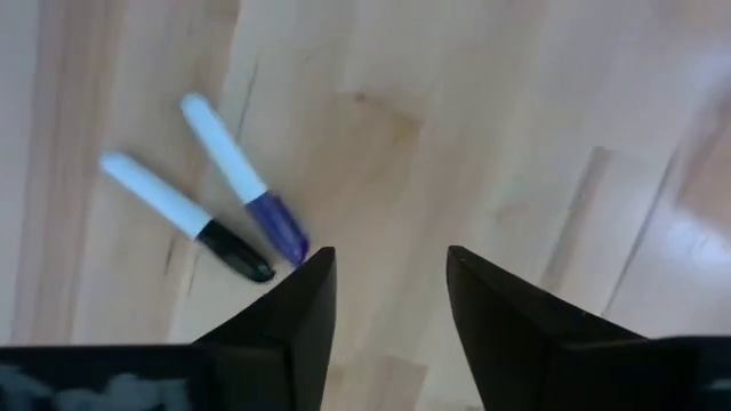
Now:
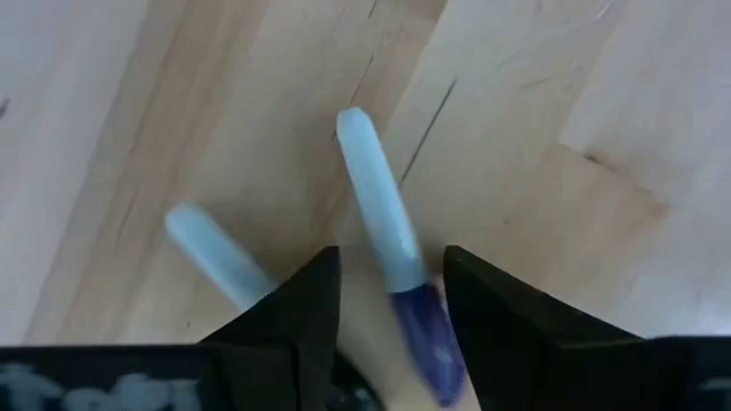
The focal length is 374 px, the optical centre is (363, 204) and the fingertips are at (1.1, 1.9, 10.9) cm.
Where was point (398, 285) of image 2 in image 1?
[250, 197]
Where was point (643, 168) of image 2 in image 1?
[395, 100]
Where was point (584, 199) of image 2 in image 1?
[360, 126]
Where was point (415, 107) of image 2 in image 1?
[236, 83]
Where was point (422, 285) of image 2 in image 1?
[263, 195]
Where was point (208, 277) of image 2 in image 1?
[139, 197]
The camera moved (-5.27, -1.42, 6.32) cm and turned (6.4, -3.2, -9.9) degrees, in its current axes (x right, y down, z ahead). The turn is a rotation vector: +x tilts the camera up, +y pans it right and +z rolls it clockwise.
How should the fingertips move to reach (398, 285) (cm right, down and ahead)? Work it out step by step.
Same point in image 1: (250, 197)
Lens distortion: small
Without the rotation = (250, 197) rotated by (-6.4, 3.2, 9.9) degrees = (271, 221)
Shift in x = 271 − 398 = -127 px
Pixels from centre = 271 − 363 = -92 px
Depth = (focal length × move right − pixels from centre × move ahead) ÷ shift = (374 × (-5.27) − (-92) × 6.32) ÷ (-127) = (-1970.98 − (-581.44)) ÷ (-127) = -1389.54 ÷ (-127) = 10.9 cm
Right of the camera = (x − centre x) × depth ÷ focal length = (398 − 363) × 10.9 ÷ 374 = 1.0 cm
Down from the camera = (y − centre y) × depth ÷ focal length = (285 − 204) × 10.9 ÷ 374 = 2.4 cm
Offset = (right, down, depth) − fingertips = (1.0, 2.4, 10.9) − (1.1, 1.9, 10.9) = (-0.1, 0.5, 0.0) cm
Is that point where the fingertips would close? yes
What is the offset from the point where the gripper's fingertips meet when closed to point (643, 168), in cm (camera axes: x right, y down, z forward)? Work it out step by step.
Same point in image 1: (395, 100)
Lens distortion: small
Without the rotation = (395, 100) rotated by (-6.4, 3.2, 9.9) degrees = (429, 152)
Shift in x = 429 − 643 = -214 px
Pixels from centre = 429 − 363 = 66 px
Depth = (focal length × move right − pixels from centre × move ahead) ÷ shift = (374 × (-5.27) − 66 × 6.32) ÷ (-214) = (-1970.98 − 417.12) ÷ (-214) = -2388.1 ÷ (-214) = 11.2 cm
Right of the camera = (x − centre x) × depth ÷ focal length = (643 − 363) × 11.2 ÷ 374 = 8.4 cm
Down from the camera = (y − centre y) × depth ÷ focal length = (168 − 204) × 11.2 ÷ 374 = -1.1 cm
Offset = (right, down, depth) − fingertips = (8.4, -1.1, 11.2) − (1.1, 1.9, 10.9) = (7.3, -3.0, 0.3) cm
Is that point where the fingertips would close? no
